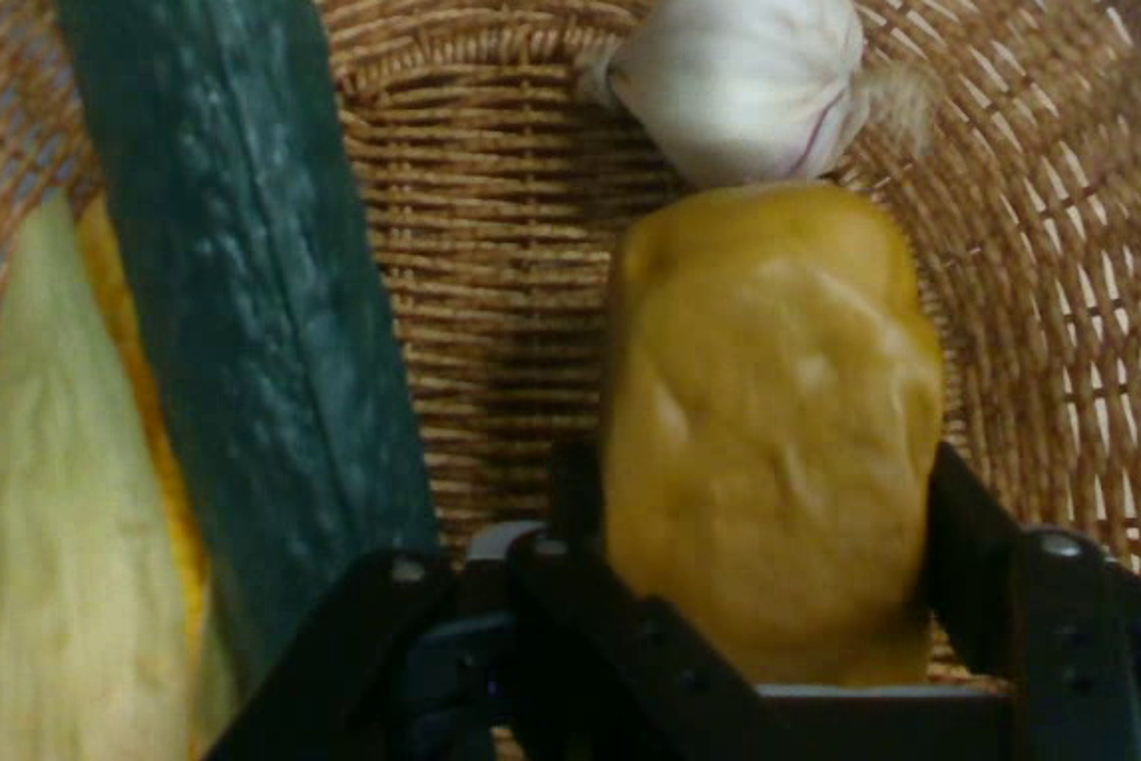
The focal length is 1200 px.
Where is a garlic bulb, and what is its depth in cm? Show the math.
Pixel: (745, 60)
Edge pixels: (679, 170), (855, 12)
Size in the image = √((855 − 679)² + (170 − 12)²) = 237 px
Actual size ≈ 4.3 cm
Depth = focal length × actual size / size in the image = 1200 × 4.3 / 237 = 21.8 cm
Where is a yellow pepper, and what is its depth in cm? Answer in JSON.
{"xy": [771, 421], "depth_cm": 15.5}
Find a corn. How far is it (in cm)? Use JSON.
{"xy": [52, 501], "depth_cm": 20.0}
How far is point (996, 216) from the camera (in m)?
0.237
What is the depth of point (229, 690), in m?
0.200
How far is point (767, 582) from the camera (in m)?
0.156
